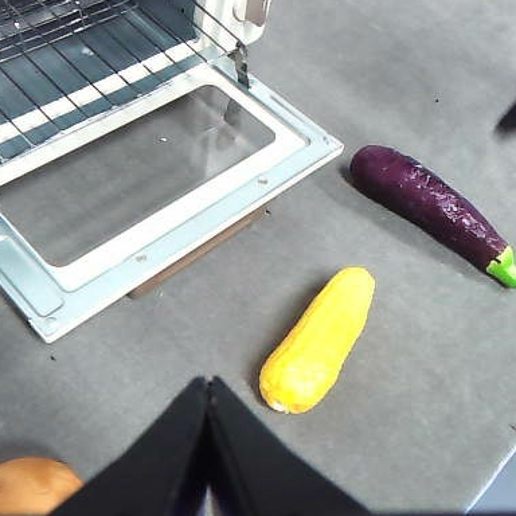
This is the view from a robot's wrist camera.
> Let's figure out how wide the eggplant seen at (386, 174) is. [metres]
0.040 m
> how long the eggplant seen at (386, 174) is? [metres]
0.154 m
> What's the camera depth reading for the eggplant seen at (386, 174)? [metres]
0.521 m
